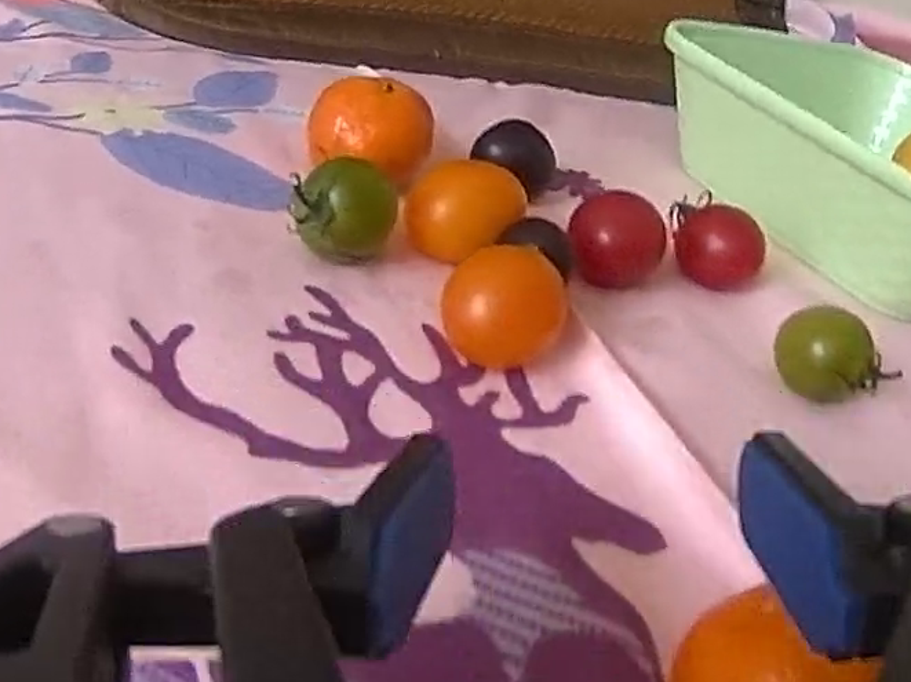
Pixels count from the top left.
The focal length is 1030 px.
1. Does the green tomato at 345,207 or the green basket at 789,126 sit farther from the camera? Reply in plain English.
Of the green tomato at 345,207 and the green basket at 789,126, the one with the larger depth is the green basket.
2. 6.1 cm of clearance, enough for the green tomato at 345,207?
Yep.
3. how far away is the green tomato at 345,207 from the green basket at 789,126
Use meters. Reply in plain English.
The segment joining the green basket at 789,126 and the green tomato at 345,207 has a length of 0.16 m.
